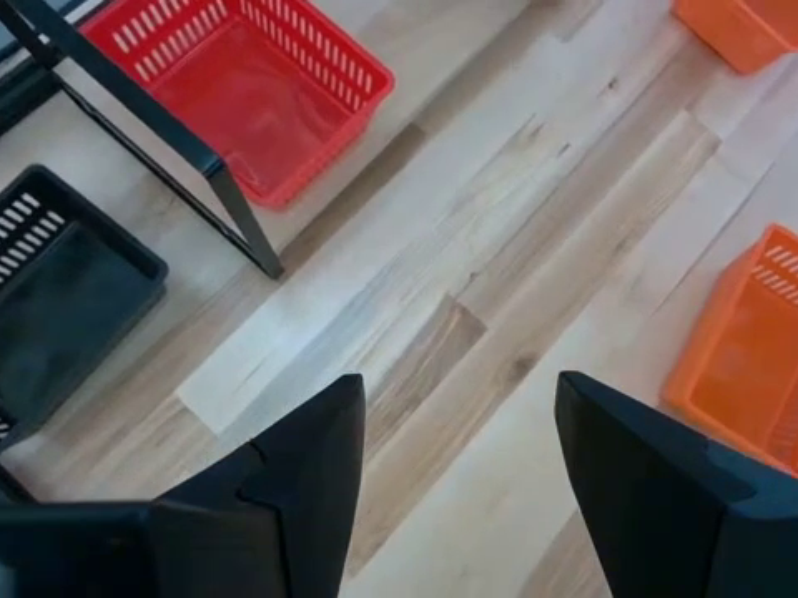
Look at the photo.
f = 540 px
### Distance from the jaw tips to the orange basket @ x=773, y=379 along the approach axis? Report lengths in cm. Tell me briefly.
It's 27.6 cm.

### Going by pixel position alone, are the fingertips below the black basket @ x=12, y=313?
Yes.

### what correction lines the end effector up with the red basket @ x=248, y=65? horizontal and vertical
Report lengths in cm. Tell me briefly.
Go 12.4 cm left and 8.5 cm up.

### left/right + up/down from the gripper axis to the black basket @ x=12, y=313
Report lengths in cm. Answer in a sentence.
It's 28.5 cm left and 7.6 cm down in the gripper's frame.

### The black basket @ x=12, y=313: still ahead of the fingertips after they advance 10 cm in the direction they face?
yes

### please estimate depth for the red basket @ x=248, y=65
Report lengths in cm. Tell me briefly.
37.3 cm.

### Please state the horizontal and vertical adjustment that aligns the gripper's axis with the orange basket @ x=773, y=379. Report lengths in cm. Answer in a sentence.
It's 27.2 cm right and 14.2 cm down in the gripper's frame.

